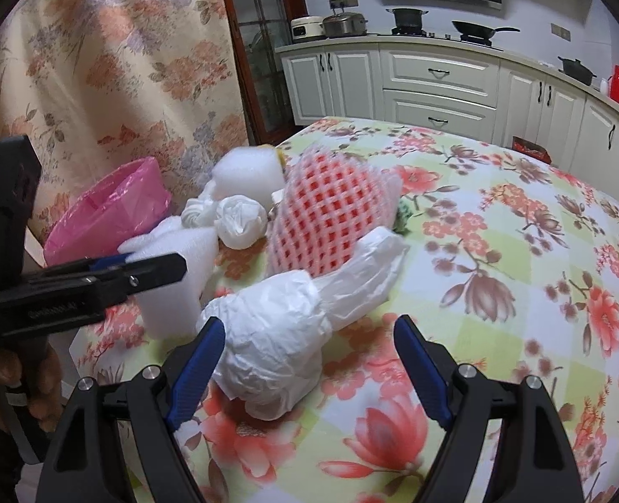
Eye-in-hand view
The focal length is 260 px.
What is the depth separation between pixel column 122, row 372 and pixel column 356, row 145, the farther of the two? -> 0.203 m
Quick one: depth of pixel column 185, row 99? -> 0.470 m
I need to know if pixel column 386, row 142 is closer than 0.2 m to the camera. -> no
Pixel column 301, row 172 and pixel column 122, row 372: distance? -> 0.240 m
What's the distance to pixel column 266, row 116 from the camera position? -> 1.921 m
What's the camera-distance offset of pixel column 98, row 334 beyond pixel column 301, row 172? -> 0.042 m
